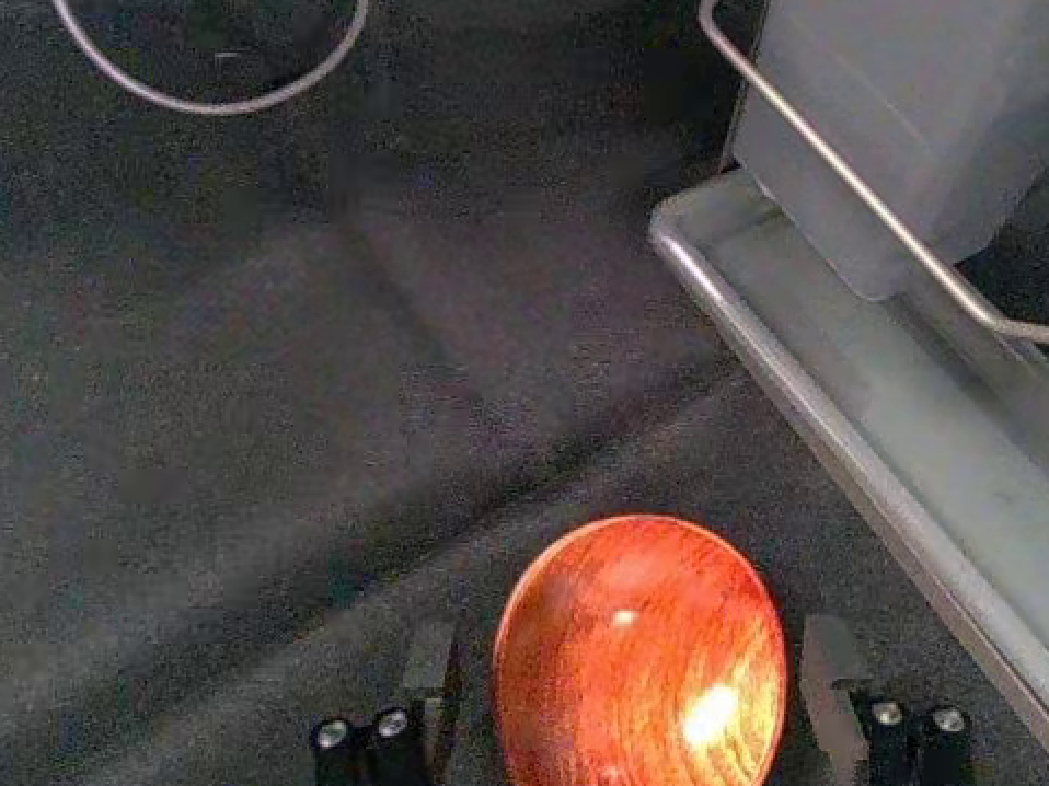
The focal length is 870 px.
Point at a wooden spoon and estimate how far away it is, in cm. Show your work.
Position in the image: (640, 640)
Edge pixels: (493, 683), (784, 663)
Apparent size = √((784 − 493)² + (683 − 663)²) = 292 px
True size ≈ 6.1 cm
Depth = focal length × true size ÷ apparent size = 870 × 6.1 ÷ 292 = 18.2 cm
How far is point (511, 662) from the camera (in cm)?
18.3
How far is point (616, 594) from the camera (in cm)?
18.7
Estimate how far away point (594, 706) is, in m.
0.18
